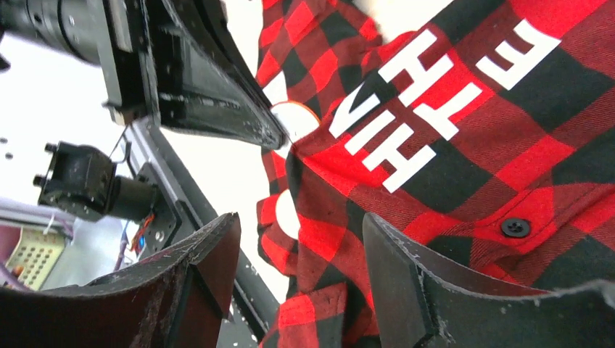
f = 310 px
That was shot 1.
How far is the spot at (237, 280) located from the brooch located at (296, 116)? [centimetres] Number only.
22.4
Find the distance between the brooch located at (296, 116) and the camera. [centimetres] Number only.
20.1
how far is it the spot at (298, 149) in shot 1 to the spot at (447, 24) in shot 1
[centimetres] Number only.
12.9
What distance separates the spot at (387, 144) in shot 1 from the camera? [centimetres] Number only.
20.9
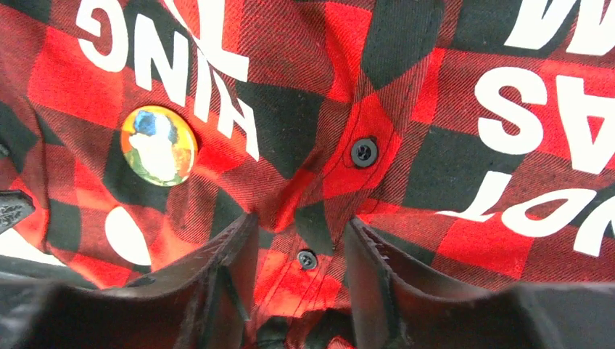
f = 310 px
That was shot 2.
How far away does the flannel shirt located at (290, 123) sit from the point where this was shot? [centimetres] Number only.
13.4
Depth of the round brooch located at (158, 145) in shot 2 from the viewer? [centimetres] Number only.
16.3
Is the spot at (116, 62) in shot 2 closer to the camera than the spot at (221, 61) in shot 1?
Yes
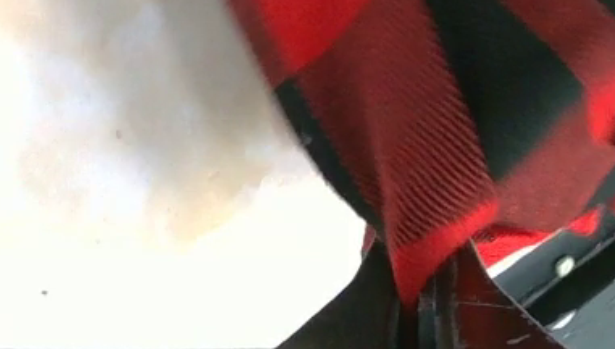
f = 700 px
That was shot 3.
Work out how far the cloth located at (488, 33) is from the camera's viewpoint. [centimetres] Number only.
11.5
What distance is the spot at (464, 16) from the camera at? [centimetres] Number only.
11.6
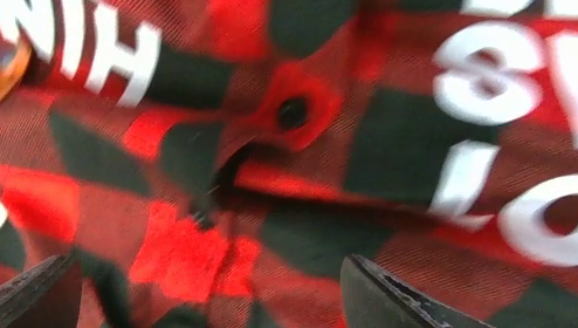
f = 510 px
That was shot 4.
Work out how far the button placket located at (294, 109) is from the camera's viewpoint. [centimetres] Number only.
17.1
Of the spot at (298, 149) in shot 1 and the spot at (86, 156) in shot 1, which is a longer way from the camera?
spot at (86, 156) in shot 1
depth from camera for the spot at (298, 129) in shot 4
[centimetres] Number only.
17.2
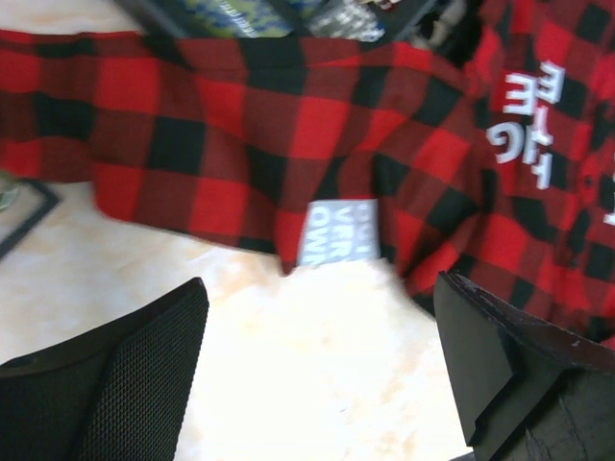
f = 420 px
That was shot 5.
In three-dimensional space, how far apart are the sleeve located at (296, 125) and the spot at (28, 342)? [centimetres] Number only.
22.2
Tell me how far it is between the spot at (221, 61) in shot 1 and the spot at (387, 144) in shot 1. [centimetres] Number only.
11.7
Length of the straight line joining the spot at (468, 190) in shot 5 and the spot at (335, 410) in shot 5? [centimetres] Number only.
21.3
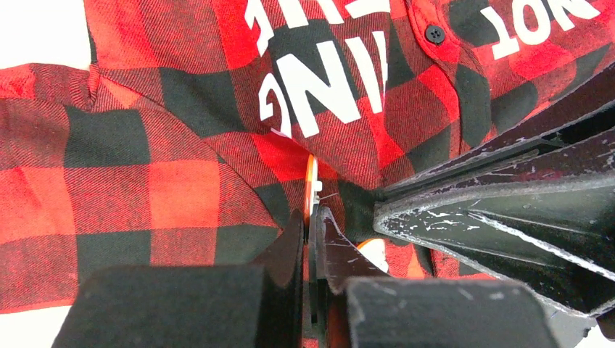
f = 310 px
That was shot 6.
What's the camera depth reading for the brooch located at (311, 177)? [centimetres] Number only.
13.3
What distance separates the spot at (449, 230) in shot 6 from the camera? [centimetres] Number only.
11.8
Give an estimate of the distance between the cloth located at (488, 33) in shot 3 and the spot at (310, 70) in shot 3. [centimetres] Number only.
3.1
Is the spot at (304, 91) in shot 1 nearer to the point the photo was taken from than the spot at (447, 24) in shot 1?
No
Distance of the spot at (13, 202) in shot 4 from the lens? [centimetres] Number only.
20.9
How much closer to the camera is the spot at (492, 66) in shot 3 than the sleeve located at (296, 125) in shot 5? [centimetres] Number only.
15.2
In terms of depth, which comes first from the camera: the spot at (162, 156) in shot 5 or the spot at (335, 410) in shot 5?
spot at (162, 156) in shot 5
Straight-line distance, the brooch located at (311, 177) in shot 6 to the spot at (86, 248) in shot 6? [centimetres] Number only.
13.0
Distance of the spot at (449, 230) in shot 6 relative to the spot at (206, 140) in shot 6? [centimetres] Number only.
11.8
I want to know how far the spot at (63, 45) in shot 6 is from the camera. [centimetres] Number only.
15.1
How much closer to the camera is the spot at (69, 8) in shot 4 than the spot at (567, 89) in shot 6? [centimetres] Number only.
3.8
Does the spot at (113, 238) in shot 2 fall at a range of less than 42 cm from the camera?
Yes
